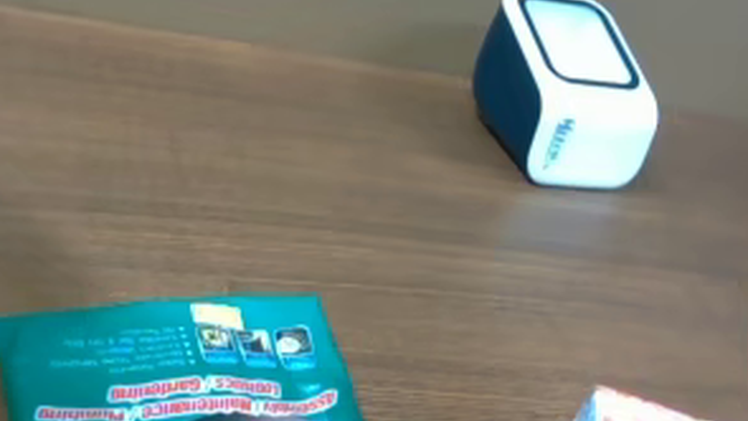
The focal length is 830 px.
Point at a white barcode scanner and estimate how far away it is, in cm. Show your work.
Pixel: (559, 82)
Opposite edges: (474, 78), (655, 101)
Size in pixels = √((655 - 474)² + (101 - 78)²) = 182 px
True size ≈ 11.9 cm
Depth = focal length × true size / size in pixels = 830 × 11.9 / 182 = 54.3 cm
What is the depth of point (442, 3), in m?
0.614
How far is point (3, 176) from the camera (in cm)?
42.0
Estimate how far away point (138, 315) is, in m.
0.332
